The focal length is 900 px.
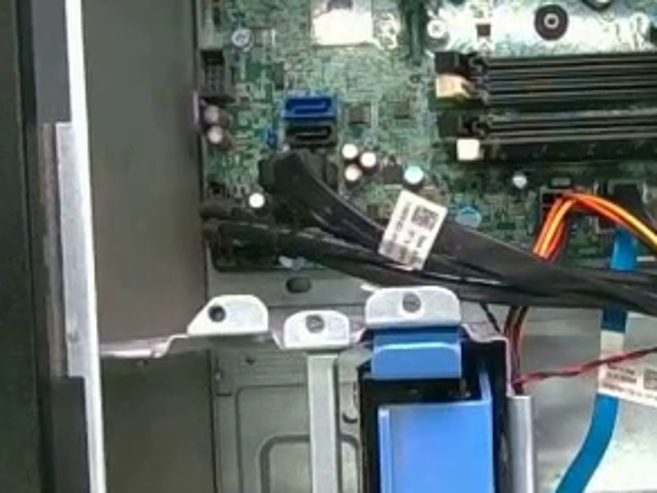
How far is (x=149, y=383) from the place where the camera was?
255mm

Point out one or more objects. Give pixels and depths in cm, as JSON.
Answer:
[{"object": "disk", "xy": [435, 471], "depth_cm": 16.3}]

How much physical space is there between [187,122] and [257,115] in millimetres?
26

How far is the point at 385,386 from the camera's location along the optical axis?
16.6cm

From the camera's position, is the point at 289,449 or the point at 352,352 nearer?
the point at 352,352

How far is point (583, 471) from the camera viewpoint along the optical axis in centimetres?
24.9

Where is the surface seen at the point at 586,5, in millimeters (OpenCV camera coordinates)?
(88, -81, 303)

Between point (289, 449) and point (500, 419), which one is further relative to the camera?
point (289, 449)

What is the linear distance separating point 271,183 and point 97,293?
0.117 meters

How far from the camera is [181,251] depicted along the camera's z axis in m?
0.283

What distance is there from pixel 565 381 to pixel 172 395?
137 millimetres

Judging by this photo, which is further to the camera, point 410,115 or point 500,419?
point 410,115

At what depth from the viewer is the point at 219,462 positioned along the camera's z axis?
323mm

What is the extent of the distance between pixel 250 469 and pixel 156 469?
0.234 ft

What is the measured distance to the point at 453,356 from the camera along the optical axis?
0.525ft

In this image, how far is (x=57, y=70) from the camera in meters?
0.166

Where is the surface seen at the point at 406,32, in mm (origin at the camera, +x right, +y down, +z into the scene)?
(27, -72, 311)

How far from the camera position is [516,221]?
0.300 metres
